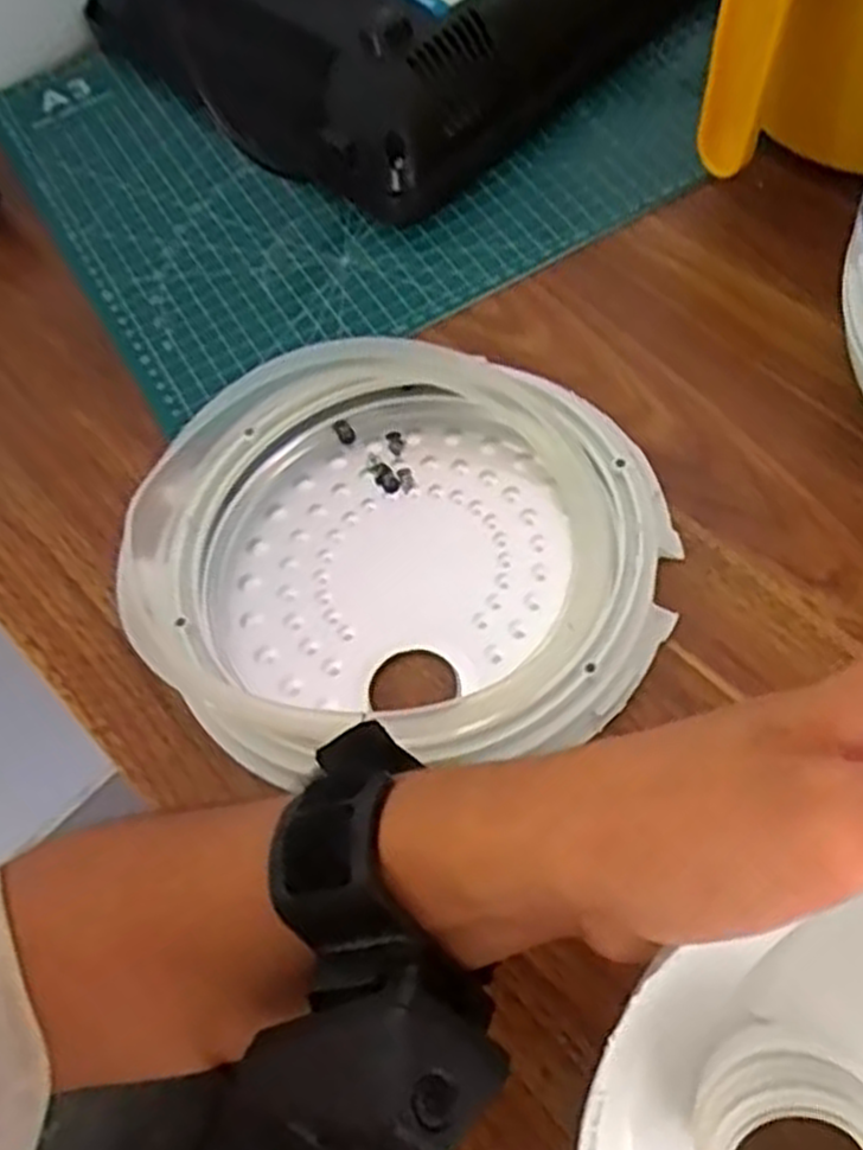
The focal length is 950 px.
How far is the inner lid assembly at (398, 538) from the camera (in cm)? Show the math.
Opposite edges: (117, 556), (683, 556)
Physical span ≈ 21.9 cm
Span in pixels = 683 - 117 = 566 px
Depth = focal length · physical span / span in pixels = 950 · 21.9 / 566 = 36.8 cm
